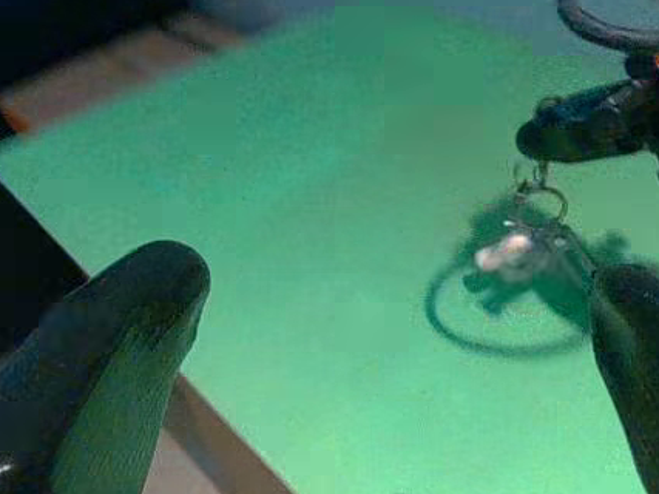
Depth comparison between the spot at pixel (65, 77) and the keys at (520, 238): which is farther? The spot at pixel (65, 77) is more distant.
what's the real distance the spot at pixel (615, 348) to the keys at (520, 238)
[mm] About 281 millimetres.
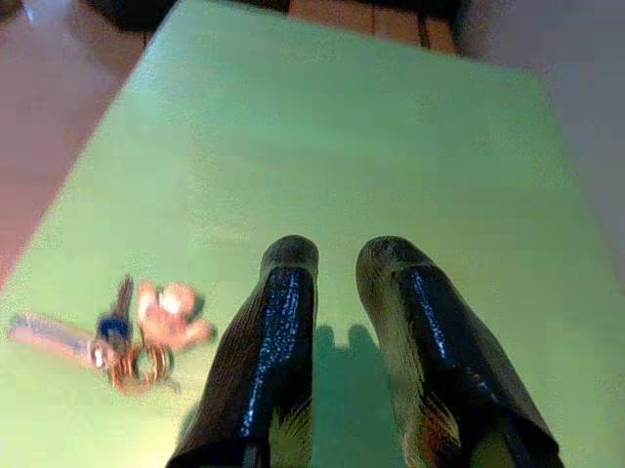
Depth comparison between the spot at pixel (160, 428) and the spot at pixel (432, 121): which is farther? The spot at pixel (432, 121) is more distant.
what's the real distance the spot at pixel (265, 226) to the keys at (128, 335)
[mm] About 108 millimetres.
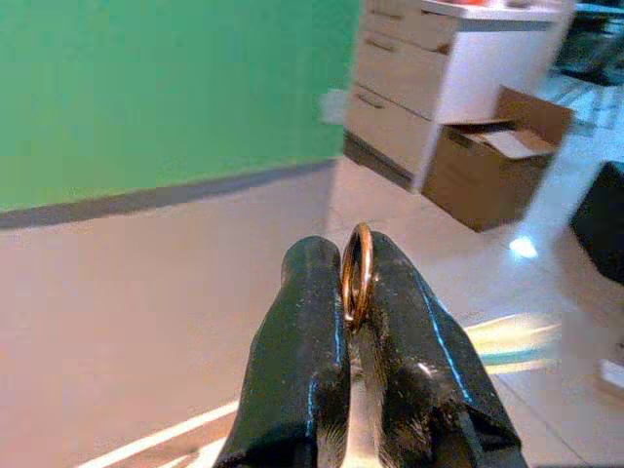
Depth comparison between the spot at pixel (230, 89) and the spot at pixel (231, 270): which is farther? The spot at pixel (231, 270) is more distant.
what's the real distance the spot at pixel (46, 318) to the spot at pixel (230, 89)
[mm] About 350 millimetres.
